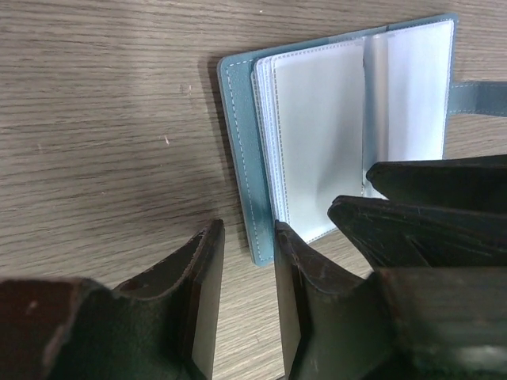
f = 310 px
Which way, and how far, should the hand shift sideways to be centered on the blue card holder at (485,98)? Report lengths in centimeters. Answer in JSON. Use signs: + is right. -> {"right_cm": 15.4}
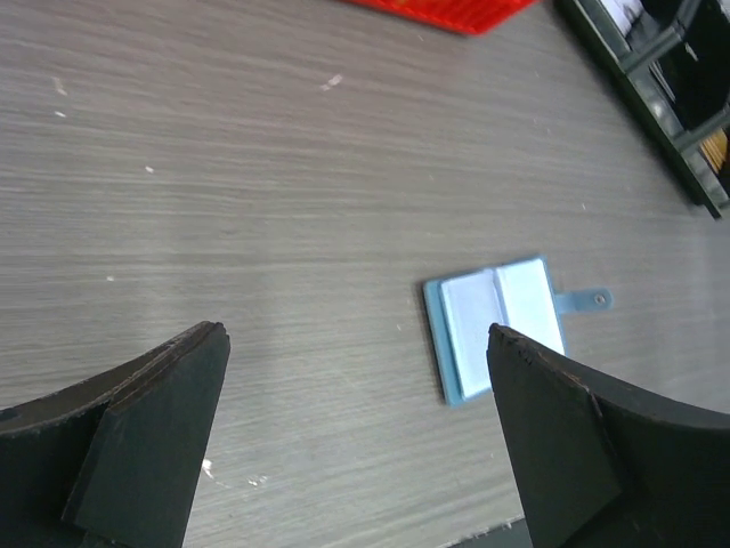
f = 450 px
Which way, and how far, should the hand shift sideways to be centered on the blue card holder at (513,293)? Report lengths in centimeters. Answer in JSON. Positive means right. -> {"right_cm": 13.9}
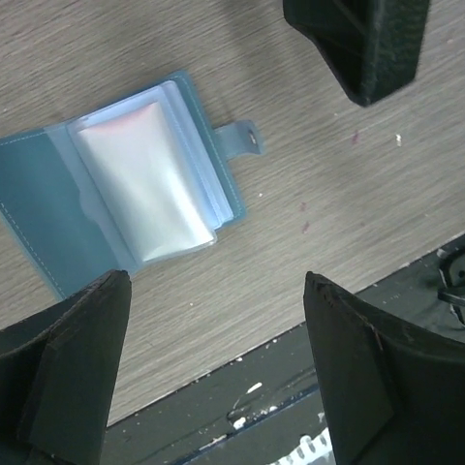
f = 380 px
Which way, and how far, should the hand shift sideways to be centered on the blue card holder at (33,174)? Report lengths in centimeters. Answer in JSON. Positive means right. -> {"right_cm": -11.0}
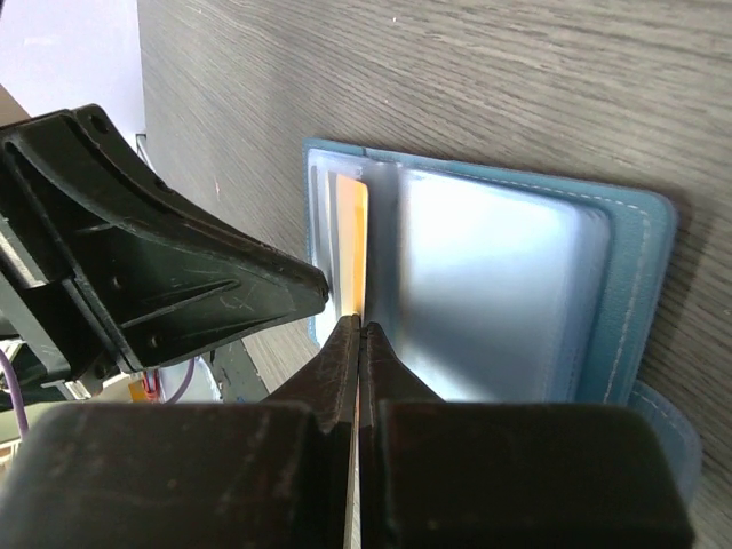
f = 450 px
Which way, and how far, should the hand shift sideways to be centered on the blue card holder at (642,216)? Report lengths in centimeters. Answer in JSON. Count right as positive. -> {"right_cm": 5.9}
